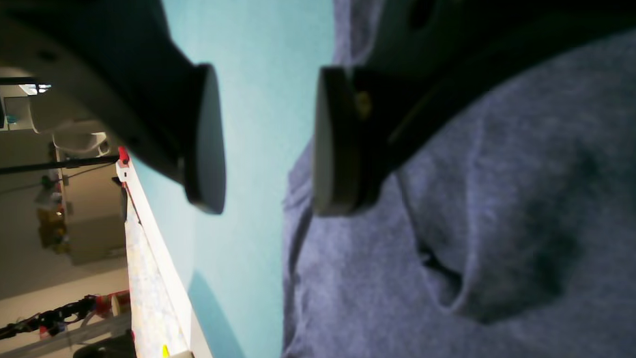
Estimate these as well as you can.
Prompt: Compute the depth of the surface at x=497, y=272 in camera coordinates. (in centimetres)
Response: Somewhere near 14.6 centimetres.

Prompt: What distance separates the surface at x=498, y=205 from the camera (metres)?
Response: Approximately 0.142 metres.

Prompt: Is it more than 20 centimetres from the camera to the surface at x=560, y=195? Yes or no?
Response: no

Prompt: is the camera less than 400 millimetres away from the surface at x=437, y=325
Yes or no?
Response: yes

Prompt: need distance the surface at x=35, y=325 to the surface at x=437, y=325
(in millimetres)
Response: The distance is about 1635 millimetres.

